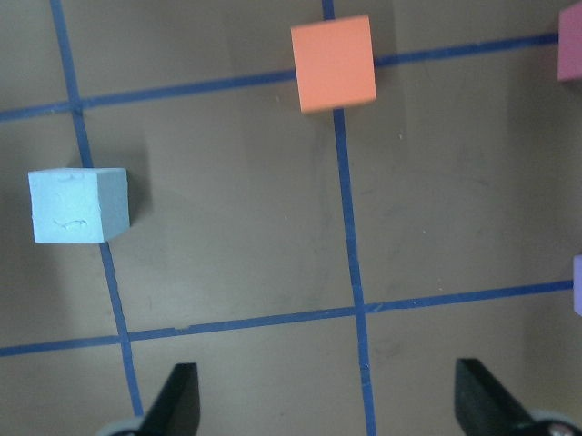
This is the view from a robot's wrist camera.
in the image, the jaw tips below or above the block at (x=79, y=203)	Below
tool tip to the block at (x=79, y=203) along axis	0.19 metres
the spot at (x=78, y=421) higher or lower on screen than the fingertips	Lower
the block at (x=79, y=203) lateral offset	0.19 metres left
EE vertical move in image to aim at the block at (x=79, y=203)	Up
